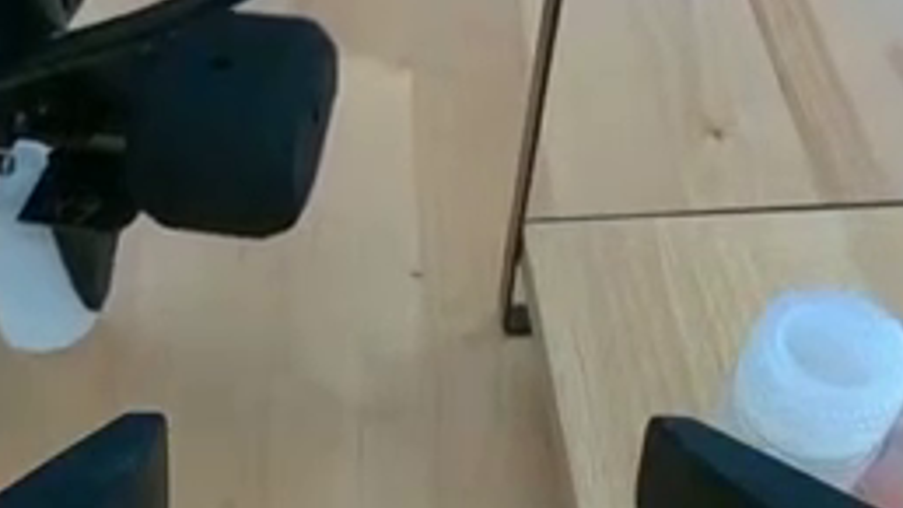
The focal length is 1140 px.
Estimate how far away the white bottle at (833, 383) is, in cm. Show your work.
Real span ≈ 3.2 cm
Edge pixels: (747, 340), (894, 414)
Span in the image = √((894 − 747)² + (414 − 340)²) = 165 px
Depth = focal length × real span / span in the image = 1140 × 3.2 / 165 = 22.1 cm
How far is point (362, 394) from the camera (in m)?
0.355
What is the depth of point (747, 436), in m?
0.245
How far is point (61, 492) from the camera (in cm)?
8.8
